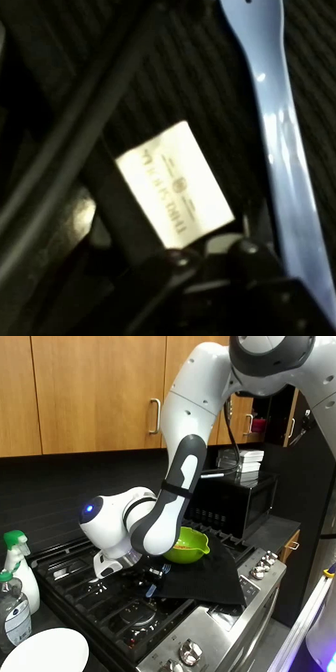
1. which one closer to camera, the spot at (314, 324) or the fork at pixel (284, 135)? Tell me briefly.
The spot at (314, 324), I think.
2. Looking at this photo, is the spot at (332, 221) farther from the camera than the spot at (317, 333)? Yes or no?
Yes
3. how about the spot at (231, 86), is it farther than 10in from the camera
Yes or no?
No
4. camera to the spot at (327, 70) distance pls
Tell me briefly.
Somewhere near 7.3in.
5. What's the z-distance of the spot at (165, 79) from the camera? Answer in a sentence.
I'd estimate 7.3in.
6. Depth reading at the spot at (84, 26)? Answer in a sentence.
That's 7.4in.
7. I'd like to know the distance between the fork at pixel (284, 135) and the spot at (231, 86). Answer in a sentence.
They're about 1.2in apart.
